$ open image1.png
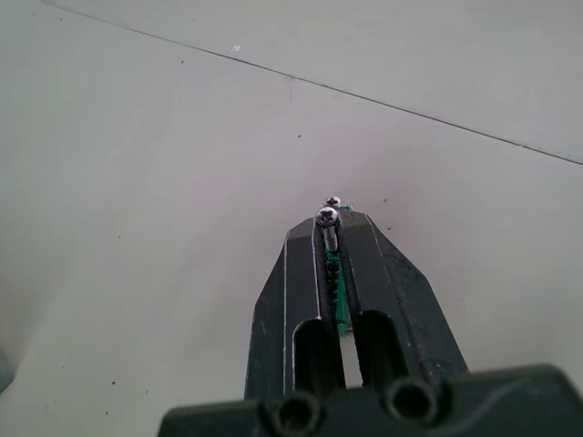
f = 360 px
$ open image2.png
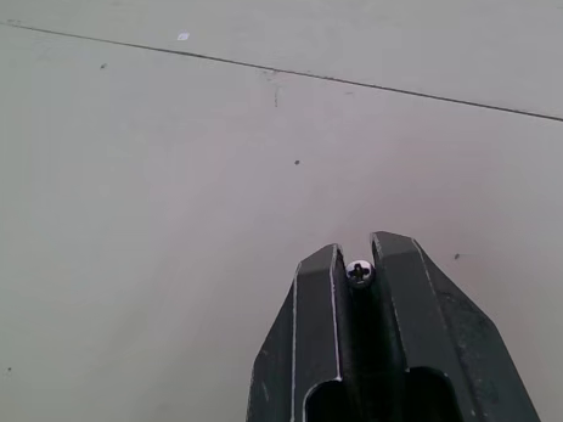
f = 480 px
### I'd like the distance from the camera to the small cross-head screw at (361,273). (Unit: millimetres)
84 millimetres

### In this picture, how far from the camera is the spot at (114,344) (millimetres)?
108 millimetres

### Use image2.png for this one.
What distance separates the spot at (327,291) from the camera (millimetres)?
75 millimetres

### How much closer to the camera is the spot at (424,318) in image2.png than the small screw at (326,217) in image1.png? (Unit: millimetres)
29 millimetres

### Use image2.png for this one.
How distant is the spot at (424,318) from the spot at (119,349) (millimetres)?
72 millimetres

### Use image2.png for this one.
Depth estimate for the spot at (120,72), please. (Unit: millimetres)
186 millimetres

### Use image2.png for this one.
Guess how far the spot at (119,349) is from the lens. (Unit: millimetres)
107 millimetres

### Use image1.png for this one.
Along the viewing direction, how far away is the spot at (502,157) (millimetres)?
137 millimetres

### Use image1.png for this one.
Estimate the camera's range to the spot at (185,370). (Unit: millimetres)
105 millimetres

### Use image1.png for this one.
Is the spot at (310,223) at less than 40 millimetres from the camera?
no

